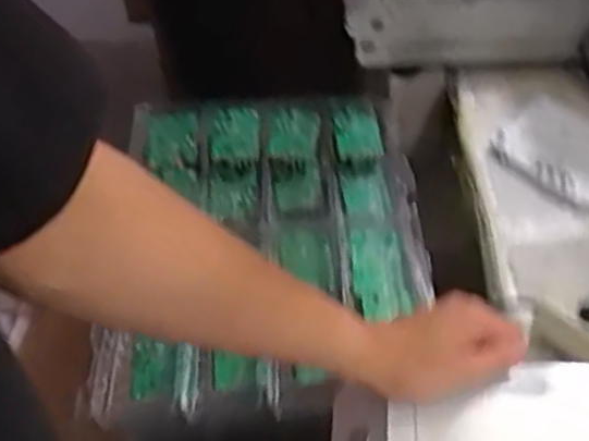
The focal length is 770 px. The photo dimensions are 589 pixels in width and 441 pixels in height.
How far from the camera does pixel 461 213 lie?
1.114 m

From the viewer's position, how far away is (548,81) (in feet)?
3.362

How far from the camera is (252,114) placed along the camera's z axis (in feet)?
3.456

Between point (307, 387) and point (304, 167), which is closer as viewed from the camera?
point (307, 387)

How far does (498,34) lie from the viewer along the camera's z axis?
102.6 cm

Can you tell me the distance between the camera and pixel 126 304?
44.5 centimetres

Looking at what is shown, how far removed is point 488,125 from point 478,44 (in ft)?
0.455

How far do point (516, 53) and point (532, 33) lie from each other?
4.1 cm

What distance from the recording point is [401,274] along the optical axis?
3.061ft

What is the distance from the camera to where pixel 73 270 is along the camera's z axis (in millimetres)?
419

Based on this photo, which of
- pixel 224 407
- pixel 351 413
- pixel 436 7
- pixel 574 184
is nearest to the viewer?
pixel 351 413

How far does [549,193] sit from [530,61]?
0.253 m

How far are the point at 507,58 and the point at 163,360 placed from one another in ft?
2.025

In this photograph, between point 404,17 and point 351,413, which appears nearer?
point 351,413

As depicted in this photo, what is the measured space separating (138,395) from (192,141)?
0.354 metres

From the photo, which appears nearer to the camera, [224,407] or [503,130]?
[224,407]

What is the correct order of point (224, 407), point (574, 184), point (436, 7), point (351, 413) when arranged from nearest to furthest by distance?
point (351, 413) < point (224, 407) < point (574, 184) < point (436, 7)

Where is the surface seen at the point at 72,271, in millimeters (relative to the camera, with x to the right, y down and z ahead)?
(-113, 26, 419)

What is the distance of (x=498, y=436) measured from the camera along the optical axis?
52.6cm

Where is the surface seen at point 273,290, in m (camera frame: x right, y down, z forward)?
(-0.012, 0.044, 0.498)

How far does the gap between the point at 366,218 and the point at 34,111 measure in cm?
66.4

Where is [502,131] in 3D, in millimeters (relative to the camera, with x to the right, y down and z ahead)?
(266, -114, 957)

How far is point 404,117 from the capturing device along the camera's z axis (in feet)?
3.587
